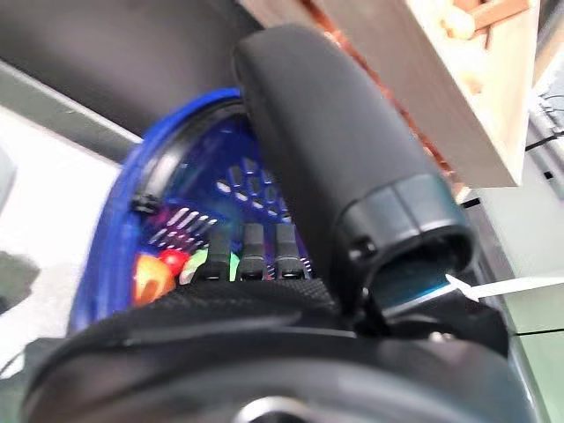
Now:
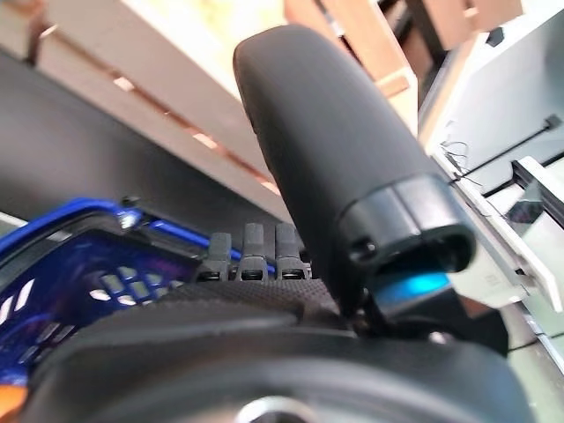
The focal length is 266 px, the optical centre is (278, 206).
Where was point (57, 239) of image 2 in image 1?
[220, 116]
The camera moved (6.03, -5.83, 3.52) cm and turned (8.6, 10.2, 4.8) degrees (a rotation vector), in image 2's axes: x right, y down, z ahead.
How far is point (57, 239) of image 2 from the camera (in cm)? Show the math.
Match in image 1: (220, 116)
Lens distortion: small
Without the rotation = (220, 116) rotated by (-8.6, -10.2, -4.8) degrees = (165, 162)
Shift in x = 165 - 57 = 108 px
Pixels from centre = 165 - 278 = -113 px
Depth = (focal length * move right - pixels from centre * move ahead) / shift = (266 * 6.03 - (-113) * 3.52) / 108 = (1603.98 - (-397.76)) / 108 = 2001.74 / 108 = 18.5 cm
